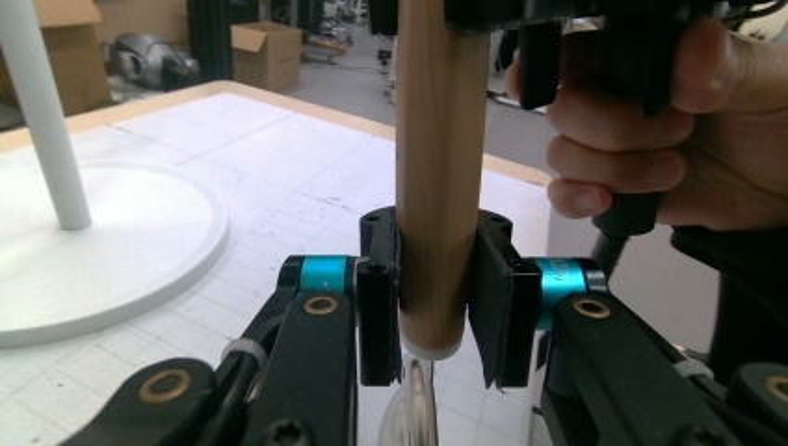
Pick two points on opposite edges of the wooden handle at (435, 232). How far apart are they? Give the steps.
Real size ≈ 7.6 cm
Endpoints: (431, 357), (444, 27)
Apparent size = √((444 - 431)² + (357 - 27)²) = 330 px
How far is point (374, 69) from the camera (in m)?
3.567
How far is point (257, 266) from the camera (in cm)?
30.5
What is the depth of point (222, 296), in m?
0.275
